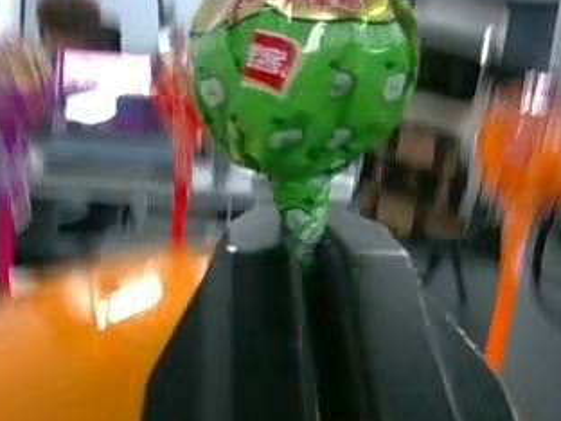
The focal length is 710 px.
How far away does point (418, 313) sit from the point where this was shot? Approximately 7.2 centimeters
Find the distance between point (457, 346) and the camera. Approximately 6.9 centimeters
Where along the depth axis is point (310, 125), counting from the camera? Approximately 8.3 centimeters
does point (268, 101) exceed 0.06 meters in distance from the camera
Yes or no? Yes
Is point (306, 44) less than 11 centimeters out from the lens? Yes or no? Yes
